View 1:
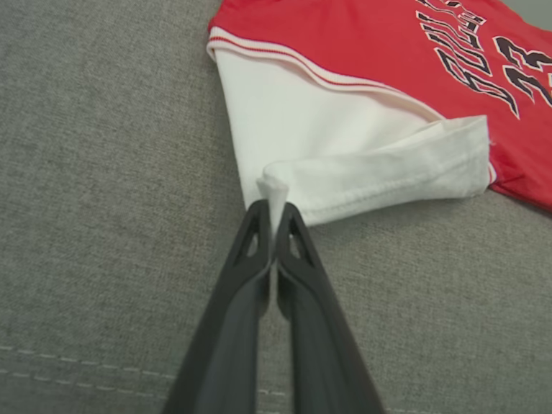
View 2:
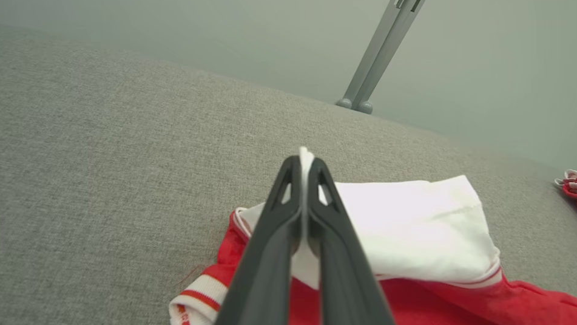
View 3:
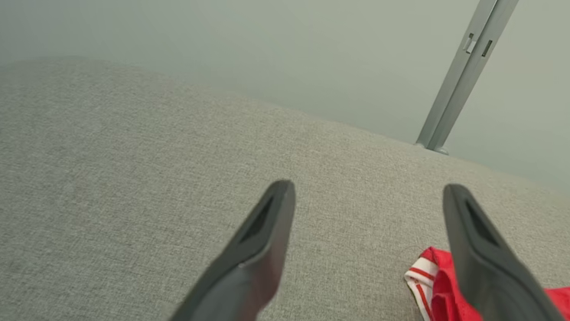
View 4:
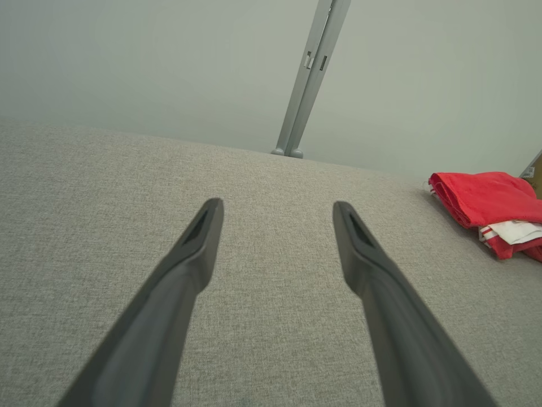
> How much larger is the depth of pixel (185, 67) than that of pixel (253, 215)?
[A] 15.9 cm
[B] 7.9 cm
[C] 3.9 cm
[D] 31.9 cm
D
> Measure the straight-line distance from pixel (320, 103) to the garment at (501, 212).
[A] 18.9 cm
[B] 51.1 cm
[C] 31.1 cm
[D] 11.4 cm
B
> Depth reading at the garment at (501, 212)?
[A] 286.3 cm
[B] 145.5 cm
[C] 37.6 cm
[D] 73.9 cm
C
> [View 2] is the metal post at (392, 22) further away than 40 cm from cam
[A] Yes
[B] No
A
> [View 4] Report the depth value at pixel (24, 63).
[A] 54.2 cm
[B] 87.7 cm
A
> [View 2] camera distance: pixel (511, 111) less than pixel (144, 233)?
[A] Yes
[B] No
B
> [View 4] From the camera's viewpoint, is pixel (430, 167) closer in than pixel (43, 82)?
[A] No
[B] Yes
A
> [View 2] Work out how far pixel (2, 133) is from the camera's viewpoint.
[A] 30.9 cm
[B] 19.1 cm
B
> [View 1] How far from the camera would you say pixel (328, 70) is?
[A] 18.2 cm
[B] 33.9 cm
A
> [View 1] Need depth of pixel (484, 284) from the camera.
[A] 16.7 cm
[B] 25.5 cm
A
